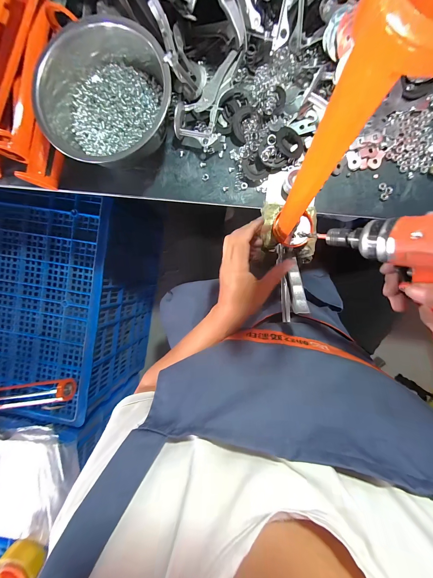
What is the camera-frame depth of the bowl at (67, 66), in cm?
31.7
